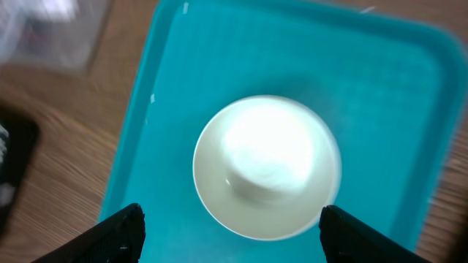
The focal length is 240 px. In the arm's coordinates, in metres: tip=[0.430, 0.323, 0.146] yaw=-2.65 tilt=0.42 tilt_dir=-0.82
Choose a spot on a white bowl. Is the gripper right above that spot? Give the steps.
White bowl: pixel (267, 164)
Spot straight below the gripper: (249, 162)
Error right in the image ≈ 0.018 m
Error up in the image ≈ -0.002 m
Image right, in the arm's axes = (cos(yaw), sin(yaw)) = (cos(-2.65), sin(-2.65)) = (-0.882, -0.472)
Image up, in the arm's axes = (-sin(yaw), cos(yaw)) = (0.472, -0.882)
Move = error right × image right + error up × image up = 0.018 × (-0.882, -0.472) + (-0.002) × (0.472, -0.882) = (-0.017, -0.007) m
New position = tip + move = (0.430, 0.323) + (-0.017, -0.007) = (0.413, 0.316) m
Length of the move = √((-0.017)² + (-0.007)²) = 0.018 m
Lined up (within 0.02 m)? 0.018 < 0.02, so yes
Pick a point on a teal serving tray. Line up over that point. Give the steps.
Teal serving tray: pixel (371, 68)
Spot straight below the gripper: (249, 162)
Error right in the image ≈ 0.118 m
Error up in the image ≈ 0.093 m
Image right, in the arm's axes = (cos(yaw), sin(yaw)) = (cos(-2.65), sin(-2.65)) = (-0.882, -0.472)
Image up, in the arm's axes = (-sin(yaw), cos(yaw)) = (0.472, -0.882)
Move = error right × image right + error up × image up = 0.118 × (-0.882, -0.472) + 0.093 × (0.472, -0.882) = (-0.060, -0.138) m
New position = tip + move = (0.430, 0.323) + (-0.060, -0.138) = (0.370, 0.185) m
Length of the move = √((-0.060)² + (-0.138)²) = 0.150 m
Lined up to begin with (within 0.02 m)? 0.150 ≥ 0.02, so no
